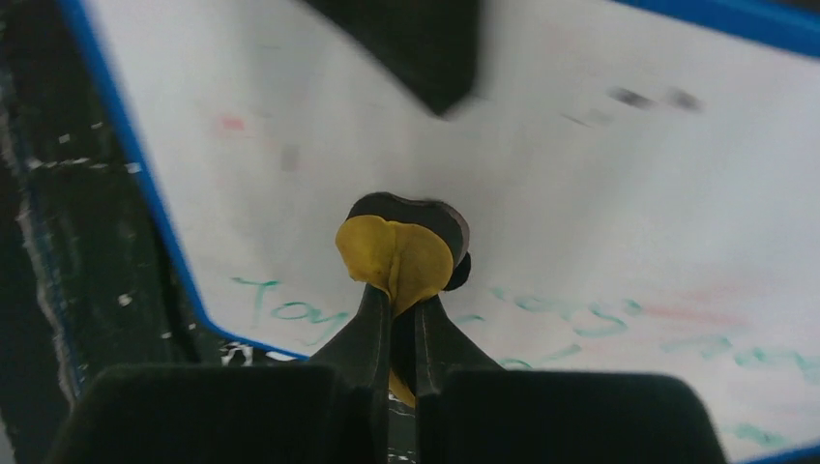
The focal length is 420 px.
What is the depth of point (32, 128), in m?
0.21
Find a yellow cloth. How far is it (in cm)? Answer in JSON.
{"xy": [396, 256], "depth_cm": 11.6}
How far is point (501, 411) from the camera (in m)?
0.03
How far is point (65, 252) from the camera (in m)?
0.23
